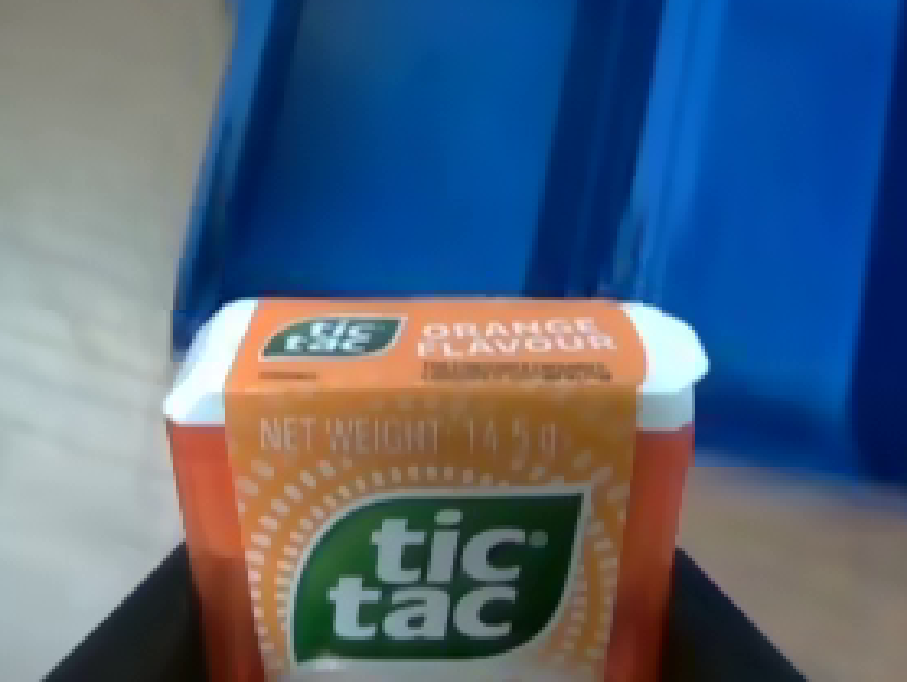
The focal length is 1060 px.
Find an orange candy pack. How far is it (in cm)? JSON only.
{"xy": [438, 445], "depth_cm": 6.9}
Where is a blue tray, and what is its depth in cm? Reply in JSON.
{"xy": [712, 8], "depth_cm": 24.0}
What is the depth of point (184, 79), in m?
0.31
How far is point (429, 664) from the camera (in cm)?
7.5
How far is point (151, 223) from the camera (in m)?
0.30
